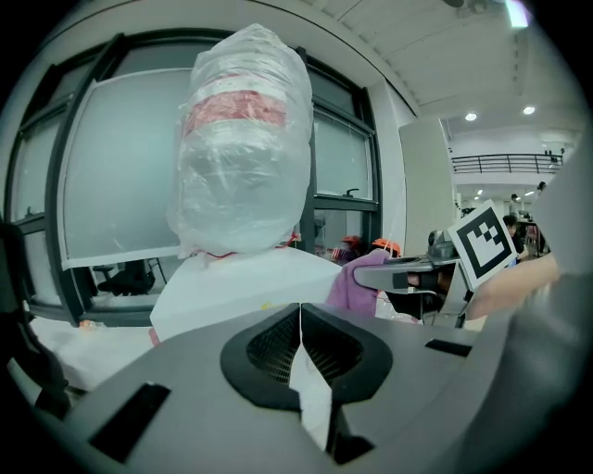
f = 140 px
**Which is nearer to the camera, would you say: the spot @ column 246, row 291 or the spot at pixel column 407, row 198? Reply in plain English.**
Comparing the spot @ column 246, row 291 and the spot at pixel column 407, row 198, the smaller distance from the camera belongs to the spot @ column 246, row 291.

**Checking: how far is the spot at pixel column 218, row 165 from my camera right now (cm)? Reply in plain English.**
The distance from the camera to the spot at pixel column 218, row 165 is 14.9 cm.

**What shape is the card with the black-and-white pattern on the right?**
Roughly square

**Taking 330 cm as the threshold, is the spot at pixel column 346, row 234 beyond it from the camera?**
No

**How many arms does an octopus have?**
An octopus has eight arms.

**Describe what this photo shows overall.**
A gripper's dark jaws reach in from the bottom of a fisheye view of a bright indoor space. In front of them is a white surface with a tall bundle wrapped in clear plastic, backed by dark-framed windows. On the right, someone's arm is next to another gripper-like device that holds a purple cloth and carries a black-and-white marker.

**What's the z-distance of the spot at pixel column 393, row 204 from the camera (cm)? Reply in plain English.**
Looking through the camera, the spot at pixel column 393, row 204 is about 116.6 cm away.

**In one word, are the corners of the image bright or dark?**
Dark

